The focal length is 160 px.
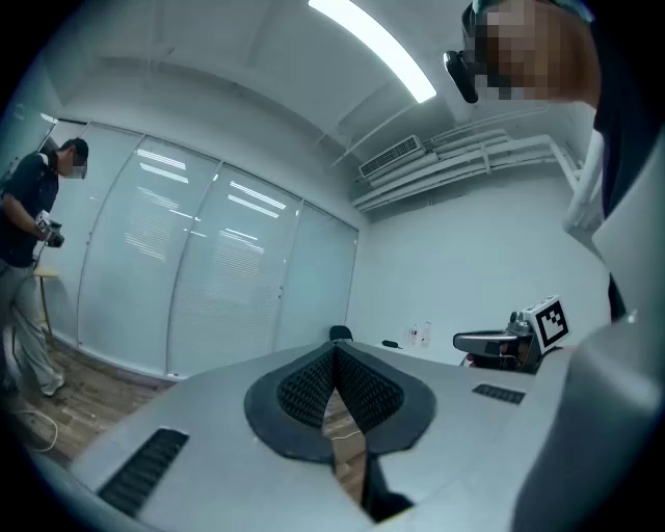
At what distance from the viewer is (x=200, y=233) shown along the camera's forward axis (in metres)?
1.28

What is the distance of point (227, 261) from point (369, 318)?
2.04m

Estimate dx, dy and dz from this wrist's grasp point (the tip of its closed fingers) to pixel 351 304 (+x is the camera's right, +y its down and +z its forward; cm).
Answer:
(28.1, 57.0, 233.4)

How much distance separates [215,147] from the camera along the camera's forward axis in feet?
4.30

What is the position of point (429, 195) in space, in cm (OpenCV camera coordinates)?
(147.3, -107.9, 207.0)

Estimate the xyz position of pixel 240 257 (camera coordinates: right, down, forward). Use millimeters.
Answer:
(-994, -94, 1531)

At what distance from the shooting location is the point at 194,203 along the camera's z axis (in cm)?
123.3

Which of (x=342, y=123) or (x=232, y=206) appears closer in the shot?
(x=232, y=206)

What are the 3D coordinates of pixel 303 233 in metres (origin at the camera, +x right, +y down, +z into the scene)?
(-0.395, -0.436, 2.039)

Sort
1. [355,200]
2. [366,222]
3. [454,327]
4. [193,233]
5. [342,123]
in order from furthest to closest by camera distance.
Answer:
[366,222]
[355,200]
[342,123]
[454,327]
[193,233]

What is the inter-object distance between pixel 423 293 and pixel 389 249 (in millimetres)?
878

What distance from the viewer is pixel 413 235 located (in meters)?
2.13

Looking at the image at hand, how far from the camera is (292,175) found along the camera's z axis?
6.400ft

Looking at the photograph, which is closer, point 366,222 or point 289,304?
point 289,304

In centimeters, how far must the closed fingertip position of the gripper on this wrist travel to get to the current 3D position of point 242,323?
178.3

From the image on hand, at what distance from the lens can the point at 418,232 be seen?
208.1cm

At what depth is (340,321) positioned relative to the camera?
233.3 cm

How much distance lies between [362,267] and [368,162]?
1639 mm

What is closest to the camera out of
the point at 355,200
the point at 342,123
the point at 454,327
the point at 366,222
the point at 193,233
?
the point at 193,233

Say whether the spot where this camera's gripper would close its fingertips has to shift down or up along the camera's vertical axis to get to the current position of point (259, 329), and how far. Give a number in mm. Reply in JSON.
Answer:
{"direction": "down", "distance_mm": 664}

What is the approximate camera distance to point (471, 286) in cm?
139.2

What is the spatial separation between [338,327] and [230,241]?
180.8 cm

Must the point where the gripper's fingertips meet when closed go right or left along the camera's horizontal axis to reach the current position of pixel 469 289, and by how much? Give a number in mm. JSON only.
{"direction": "right", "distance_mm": 1485}

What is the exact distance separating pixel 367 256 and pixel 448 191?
5.363 feet

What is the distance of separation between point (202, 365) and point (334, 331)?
1.66 metres

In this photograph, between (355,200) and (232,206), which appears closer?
(232,206)

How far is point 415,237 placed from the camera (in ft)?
6.90
